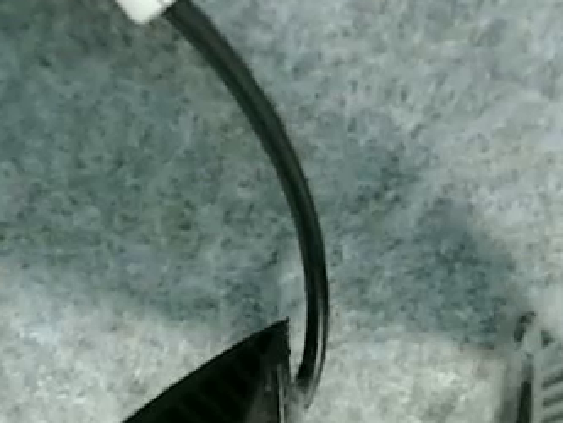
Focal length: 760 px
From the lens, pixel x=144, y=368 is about 12.8 centimetres away.
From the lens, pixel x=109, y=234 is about 11.8 centimetres away.
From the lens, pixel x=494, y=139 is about 10.7 centimetres away.
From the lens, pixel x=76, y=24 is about 10.6 centimetres away.
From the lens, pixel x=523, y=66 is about 10.2 centimetres away.
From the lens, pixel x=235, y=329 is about 12.3 centimetres away.
